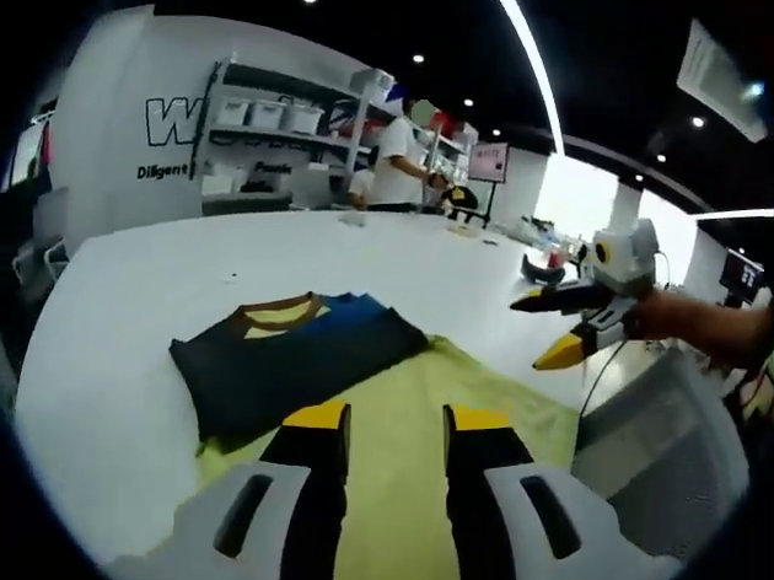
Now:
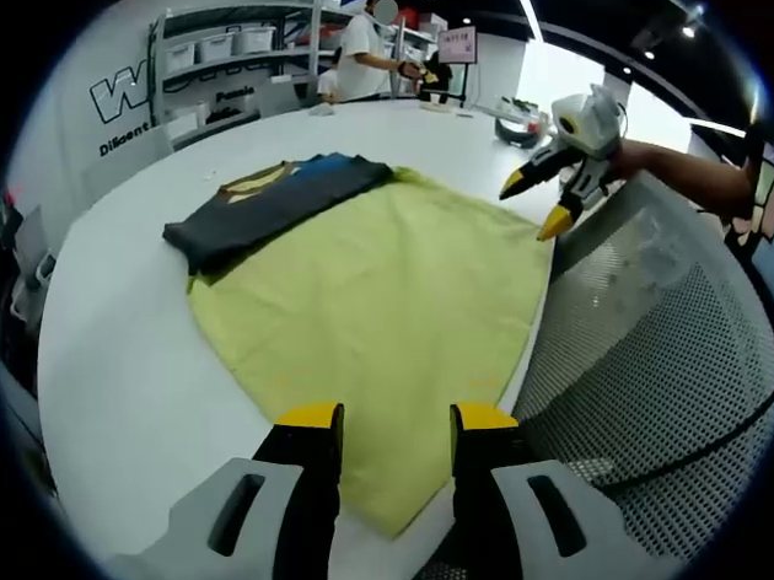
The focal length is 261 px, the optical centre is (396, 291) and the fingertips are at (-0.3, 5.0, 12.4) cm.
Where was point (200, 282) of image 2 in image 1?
[212, 450]
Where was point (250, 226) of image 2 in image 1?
[267, 390]
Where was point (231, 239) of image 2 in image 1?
[246, 403]
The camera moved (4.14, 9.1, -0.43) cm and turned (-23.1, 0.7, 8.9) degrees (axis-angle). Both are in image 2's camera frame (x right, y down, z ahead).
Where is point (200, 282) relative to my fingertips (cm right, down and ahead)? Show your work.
Same point in image 1: (212, 450)
Lens distortion: too large to triangulate
Estimated depth ≈ 18.5 cm
Right of the camera ≈ -17.5 cm
Down from the camera ≈ -0.8 cm
From the fingertips = (right, down, depth) - fingertips = (-17.5, -0.8, 18.5) - (-0.3, 5.0, 12.4) = (-17.2, -5.8, 6.1) cm
Is that point where the fingertips would close? no
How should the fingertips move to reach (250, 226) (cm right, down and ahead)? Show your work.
Same point in image 1: (267, 390)
Lens distortion: too large to triangulate
Estimated depth ≈ 24.5 cm
Right of the camera ≈ -15.9 cm
Down from the camera ≈ -7.0 cm
From the fingertips = (right, down, depth) - fingertips = (-15.9, -7.0, 24.5) - (-0.3, 5.0, 12.4) = (-15.6, -12.0, 12.1) cm
Is that point where the fingertips would close? no
